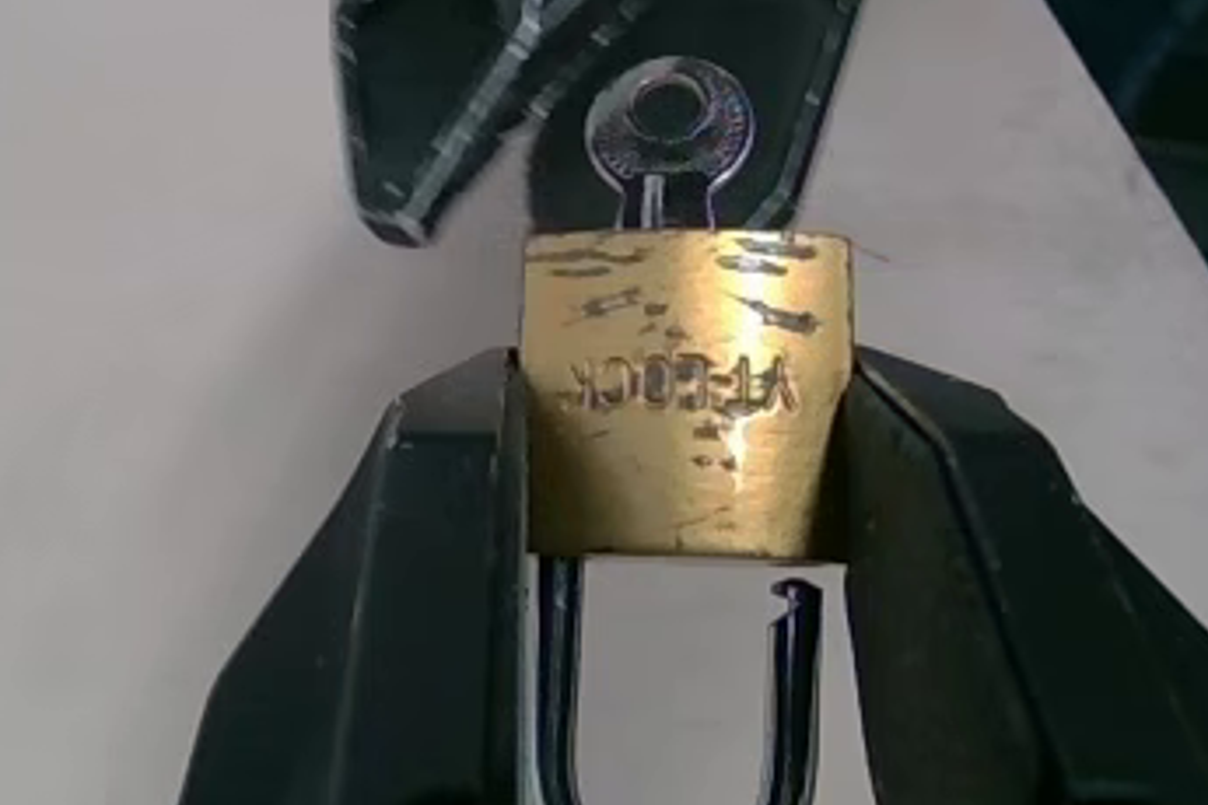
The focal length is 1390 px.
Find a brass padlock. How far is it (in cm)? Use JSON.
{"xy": [681, 390], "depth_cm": 9.6}
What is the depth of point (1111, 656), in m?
0.07
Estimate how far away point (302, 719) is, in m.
0.07
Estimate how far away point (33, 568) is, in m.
0.23
